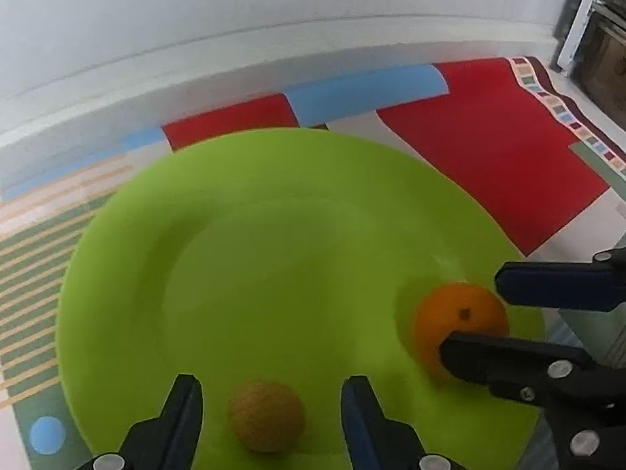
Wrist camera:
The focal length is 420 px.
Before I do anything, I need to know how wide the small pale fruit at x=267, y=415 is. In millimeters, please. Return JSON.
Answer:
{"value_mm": 26}
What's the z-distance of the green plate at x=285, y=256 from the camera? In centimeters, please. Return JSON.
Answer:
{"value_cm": 19.9}
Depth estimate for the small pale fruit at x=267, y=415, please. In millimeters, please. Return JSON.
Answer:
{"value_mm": 135}
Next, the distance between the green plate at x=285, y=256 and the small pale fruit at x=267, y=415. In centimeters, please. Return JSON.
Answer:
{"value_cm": 8.5}
